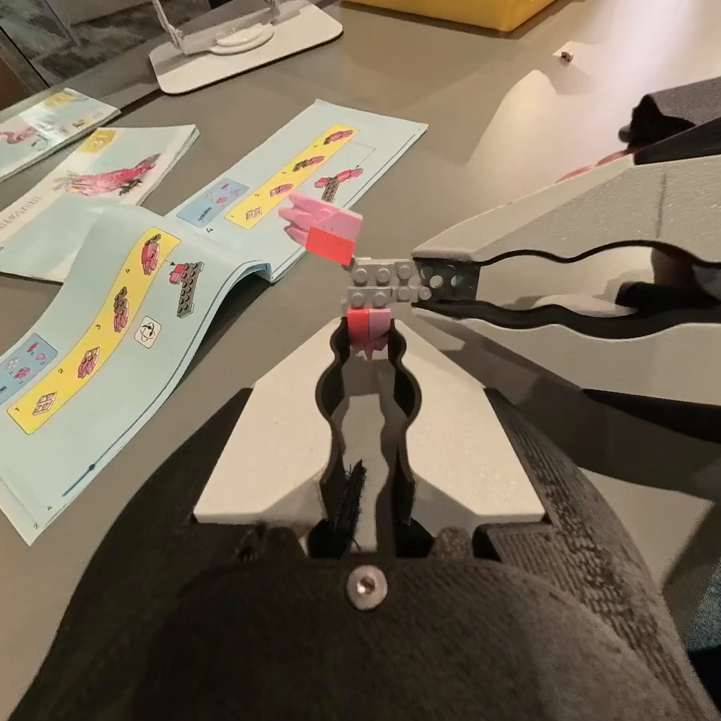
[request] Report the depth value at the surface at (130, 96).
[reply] 39.9 cm
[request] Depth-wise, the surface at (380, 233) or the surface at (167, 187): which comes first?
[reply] the surface at (380, 233)
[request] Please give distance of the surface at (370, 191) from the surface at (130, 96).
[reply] 35.9 cm
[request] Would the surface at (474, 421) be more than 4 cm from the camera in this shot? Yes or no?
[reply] yes
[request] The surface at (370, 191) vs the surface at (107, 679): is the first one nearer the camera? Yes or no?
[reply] no
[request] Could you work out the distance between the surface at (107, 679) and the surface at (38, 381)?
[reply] 23.8 cm
